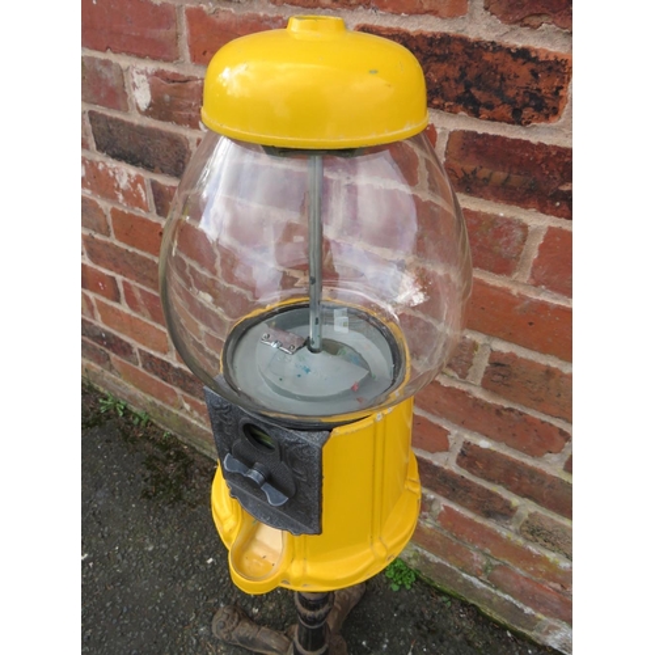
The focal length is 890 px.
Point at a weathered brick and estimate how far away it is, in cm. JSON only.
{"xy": [487, 75], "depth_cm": 73.8}
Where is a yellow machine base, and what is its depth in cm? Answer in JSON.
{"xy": [347, 514], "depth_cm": 74.9}
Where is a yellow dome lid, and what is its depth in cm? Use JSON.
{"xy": [315, 87], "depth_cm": 56.8}
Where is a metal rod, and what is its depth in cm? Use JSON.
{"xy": [316, 254], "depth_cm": 71.2}
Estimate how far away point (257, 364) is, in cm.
74.2
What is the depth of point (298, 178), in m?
0.75
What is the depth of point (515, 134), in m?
0.75
